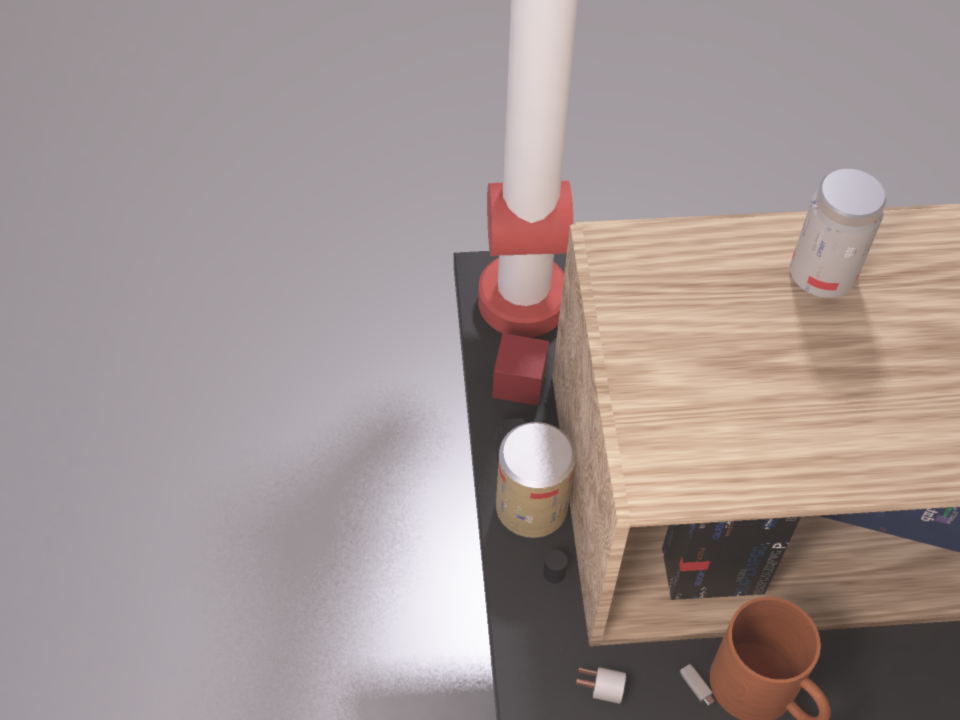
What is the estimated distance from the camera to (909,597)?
129.3cm

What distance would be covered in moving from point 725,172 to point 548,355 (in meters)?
1.128

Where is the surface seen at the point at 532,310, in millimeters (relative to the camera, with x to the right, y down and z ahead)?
(58, -55, 1457)

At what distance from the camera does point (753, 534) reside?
1181 millimetres

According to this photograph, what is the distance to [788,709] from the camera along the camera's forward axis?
121.0 cm

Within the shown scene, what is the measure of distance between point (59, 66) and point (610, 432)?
1.871 m

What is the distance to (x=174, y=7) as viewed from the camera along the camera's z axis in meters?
2.700

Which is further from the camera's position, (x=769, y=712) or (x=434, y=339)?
(x=434, y=339)

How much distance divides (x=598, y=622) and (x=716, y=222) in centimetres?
39.4

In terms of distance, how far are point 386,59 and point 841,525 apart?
160.0 centimetres

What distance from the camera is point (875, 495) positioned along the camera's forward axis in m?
1.080

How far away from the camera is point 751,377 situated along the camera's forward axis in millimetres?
1146

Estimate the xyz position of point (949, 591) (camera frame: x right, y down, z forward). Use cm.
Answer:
(46.5, 22.9, 129.8)

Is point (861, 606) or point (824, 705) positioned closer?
point (824, 705)

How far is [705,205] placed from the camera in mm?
2418

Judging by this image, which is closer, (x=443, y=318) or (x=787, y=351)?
(x=787, y=351)

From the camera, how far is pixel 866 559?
131.6 centimetres
